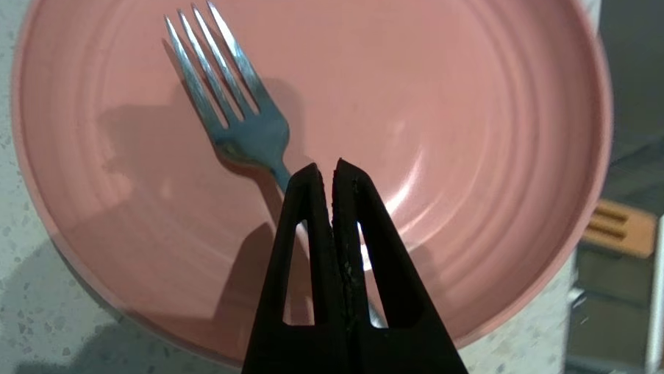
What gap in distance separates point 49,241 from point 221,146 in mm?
71

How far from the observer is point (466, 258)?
6.68 inches

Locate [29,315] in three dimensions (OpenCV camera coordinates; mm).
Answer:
(-105, 44, 152)

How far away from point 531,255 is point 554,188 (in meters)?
0.027

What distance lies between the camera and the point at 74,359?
150 millimetres

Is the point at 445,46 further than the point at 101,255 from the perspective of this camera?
Yes

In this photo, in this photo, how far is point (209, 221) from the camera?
0.537ft

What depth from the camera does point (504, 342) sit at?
0.174 metres

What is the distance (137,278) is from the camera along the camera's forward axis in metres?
0.147

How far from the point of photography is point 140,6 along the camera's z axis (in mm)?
179

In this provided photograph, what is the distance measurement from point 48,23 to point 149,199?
72mm

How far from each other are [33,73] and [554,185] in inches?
7.29

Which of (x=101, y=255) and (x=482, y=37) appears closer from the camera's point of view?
(x=101, y=255)

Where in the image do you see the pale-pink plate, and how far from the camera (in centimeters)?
[436, 78], 19.3 centimeters

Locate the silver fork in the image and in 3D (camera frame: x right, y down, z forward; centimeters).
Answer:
(230, 93), at (-3.9, -3.5, 17.8)

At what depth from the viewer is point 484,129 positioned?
188 mm

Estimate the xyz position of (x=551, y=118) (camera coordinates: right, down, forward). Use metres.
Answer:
(0.080, -0.025, 0.184)

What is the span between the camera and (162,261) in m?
0.153
